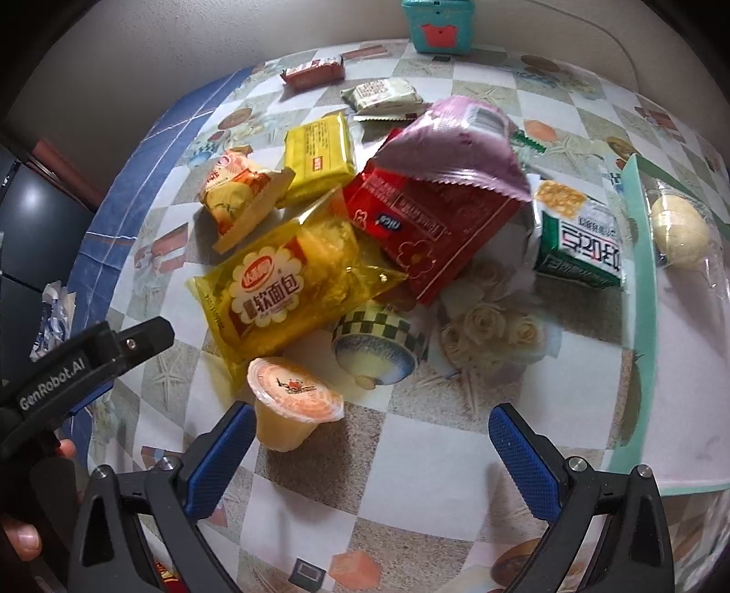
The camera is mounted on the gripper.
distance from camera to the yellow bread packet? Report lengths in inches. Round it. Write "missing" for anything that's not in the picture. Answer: Roughly 5 in
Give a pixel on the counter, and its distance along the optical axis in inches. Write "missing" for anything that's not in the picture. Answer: 410,478, 5 in
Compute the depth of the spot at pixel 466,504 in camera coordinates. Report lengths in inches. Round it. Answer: Roughly 4 in
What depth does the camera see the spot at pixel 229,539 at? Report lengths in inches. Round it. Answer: Roughly 5 in
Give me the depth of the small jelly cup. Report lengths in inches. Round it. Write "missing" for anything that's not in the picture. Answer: Roughly 4 in
